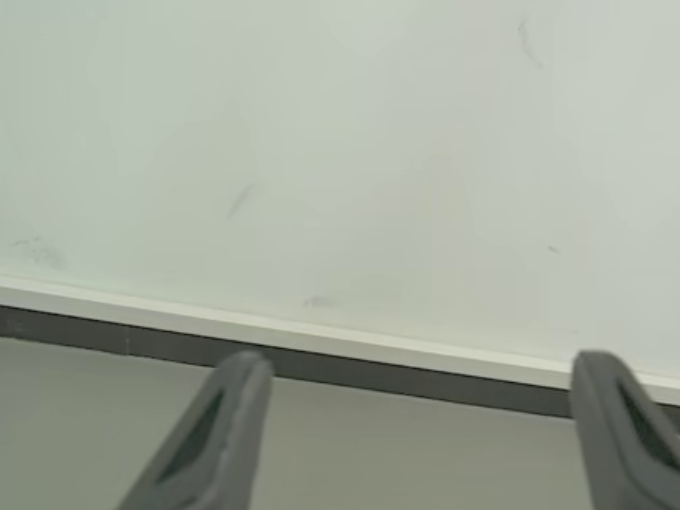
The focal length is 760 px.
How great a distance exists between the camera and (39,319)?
75.7cm

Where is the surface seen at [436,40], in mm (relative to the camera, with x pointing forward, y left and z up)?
(582, -74, 161)

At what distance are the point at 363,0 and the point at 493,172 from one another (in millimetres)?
173

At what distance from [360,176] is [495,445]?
303 mm

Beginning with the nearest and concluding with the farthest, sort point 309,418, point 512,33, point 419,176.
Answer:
point 512,33
point 419,176
point 309,418

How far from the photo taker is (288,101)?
24.40 inches

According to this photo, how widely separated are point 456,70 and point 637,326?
0.31 m

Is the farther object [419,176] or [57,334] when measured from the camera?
[57,334]

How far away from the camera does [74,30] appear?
1.985ft

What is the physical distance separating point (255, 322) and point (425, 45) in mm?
308

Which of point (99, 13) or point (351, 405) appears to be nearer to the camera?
point (99, 13)

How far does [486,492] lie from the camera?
0.68 metres

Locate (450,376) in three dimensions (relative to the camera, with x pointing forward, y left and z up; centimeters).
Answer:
(76.0, -11.4, -12.4)

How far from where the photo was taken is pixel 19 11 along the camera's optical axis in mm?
602

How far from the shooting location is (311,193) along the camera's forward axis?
26.11 inches

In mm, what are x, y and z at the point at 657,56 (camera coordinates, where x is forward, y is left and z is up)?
(571, -243, 152)

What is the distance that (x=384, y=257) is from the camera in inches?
27.25

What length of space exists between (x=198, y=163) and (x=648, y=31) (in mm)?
372

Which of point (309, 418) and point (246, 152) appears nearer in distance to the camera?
point (246, 152)

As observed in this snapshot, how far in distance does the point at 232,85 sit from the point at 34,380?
34.6cm

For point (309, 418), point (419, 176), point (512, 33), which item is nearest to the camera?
point (512, 33)

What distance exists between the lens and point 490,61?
587mm

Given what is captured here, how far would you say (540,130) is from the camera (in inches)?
24.08
